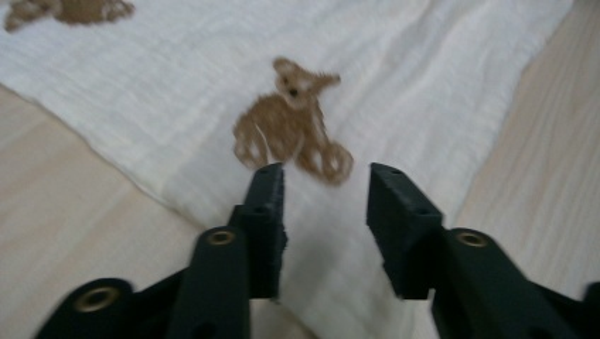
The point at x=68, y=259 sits 13 cm from the camera.
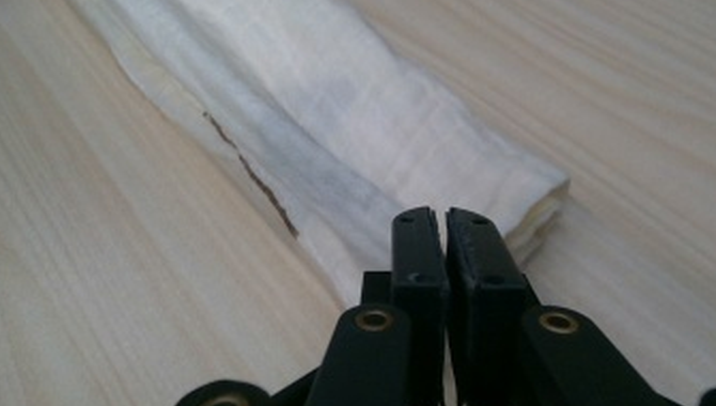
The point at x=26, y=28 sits 22 cm from the camera.
